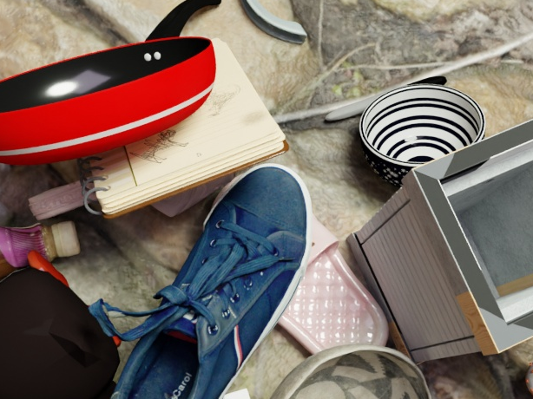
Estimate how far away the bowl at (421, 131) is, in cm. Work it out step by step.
Edge pixels: (368, 164), (477, 103)
Actual size parallel to the image plane: about 12.4 cm
Size in pixels = sqrt((477 - 368)^2 + (164 - 103)^2) = 125 px
Focal length: about 800 px
Depth = focal length * actual size / size in pixels = 800 * 12.4 / 125 = 79.4 cm
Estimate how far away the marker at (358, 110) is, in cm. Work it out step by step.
Edge pixels: (324, 120), (446, 77)
Actual size parallel to the image plane: about 13.3 cm
Size in pixels = sqrt((446 - 324)^2 + (120 - 77)^2) = 129 px
Depth = focal length * actual size / size in pixels = 800 * 13.3 / 129 = 82.5 cm
